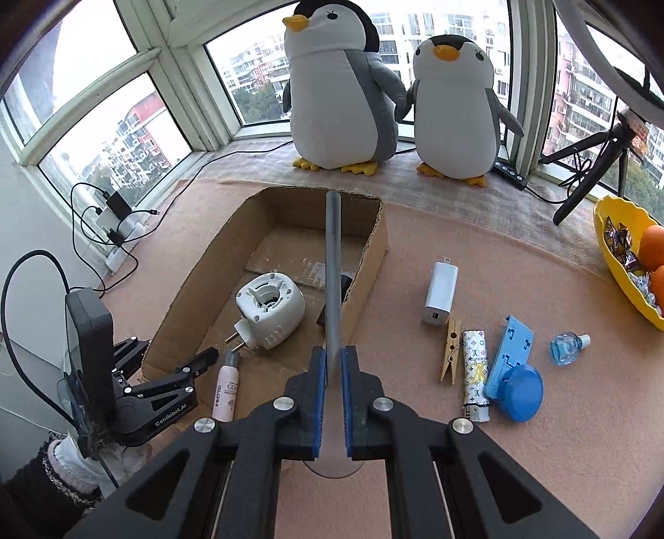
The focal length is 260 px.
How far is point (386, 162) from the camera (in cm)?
37.6
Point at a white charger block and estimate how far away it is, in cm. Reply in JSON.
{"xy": [273, 319], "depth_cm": 20.7}
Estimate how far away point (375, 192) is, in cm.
33.8
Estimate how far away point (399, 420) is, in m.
0.07
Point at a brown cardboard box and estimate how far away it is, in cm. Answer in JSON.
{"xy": [275, 231], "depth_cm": 32.7}
